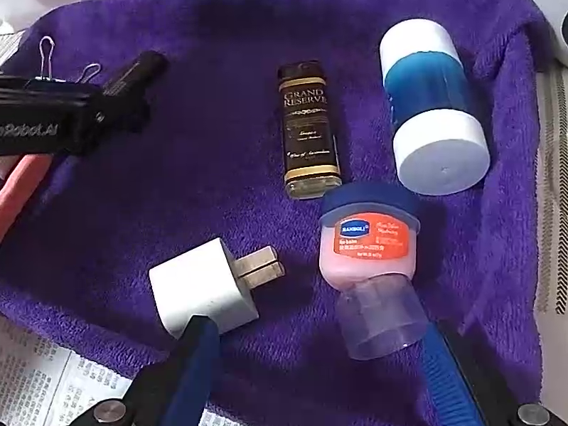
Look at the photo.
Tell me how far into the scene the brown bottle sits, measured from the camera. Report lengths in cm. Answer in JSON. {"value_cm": 18.6}
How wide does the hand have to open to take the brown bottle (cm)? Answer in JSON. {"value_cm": 2.2}
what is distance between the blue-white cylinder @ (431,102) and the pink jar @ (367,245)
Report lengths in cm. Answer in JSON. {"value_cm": 5.8}
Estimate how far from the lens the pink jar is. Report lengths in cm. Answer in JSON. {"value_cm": 14.4}
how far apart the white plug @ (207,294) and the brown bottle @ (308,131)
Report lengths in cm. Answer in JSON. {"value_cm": 8.6}
